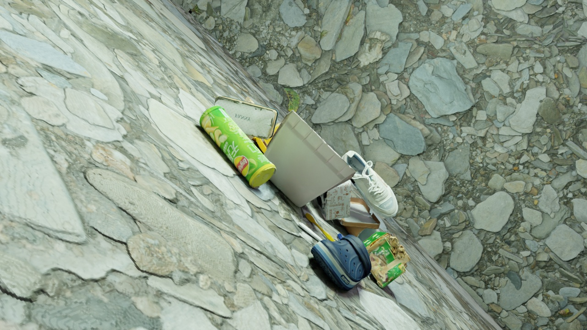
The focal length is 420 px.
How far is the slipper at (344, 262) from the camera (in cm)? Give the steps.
Edges: (320, 241), (354, 287)
Physical size parallel to the image plane: about 12.6 cm
Size in pixels = sqrt((354 - 320)^2 + (287 - 241)^2) = 57 px
Depth = focal length * physical size / size in pixels = 420 * 12.6 / 57 = 92.8 cm
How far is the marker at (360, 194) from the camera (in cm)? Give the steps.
Edges: (349, 179), (369, 204)
Physical size parallel to the image plane: about 10.3 cm
Size in pixels = sqrt((369 - 349)^2 + (204 - 179)^2) = 32 px
Depth = focal length * physical size / size in pixels = 420 * 10.3 / 32 = 135.2 cm
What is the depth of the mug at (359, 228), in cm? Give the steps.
Edges: (340, 223), (379, 223)
Physical size parallel to the image plane: about 12.7 cm
Size in pixels = 379 - 340 = 39 px
Depth = focal length * physical size / size in pixels = 420 * 12.7 / 39 = 136.8 cm
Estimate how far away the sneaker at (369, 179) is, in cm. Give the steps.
Edges: (347, 151), (394, 216)
Physical size parallel to the image plane: about 24.4 cm
Size in pixels = sqrt((394 - 347)^2 + (216 - 151)^2) = 80 px
Depth = focal length * physical size / size in pixels = 420 * 24.4 / 80 = 128.1 cm
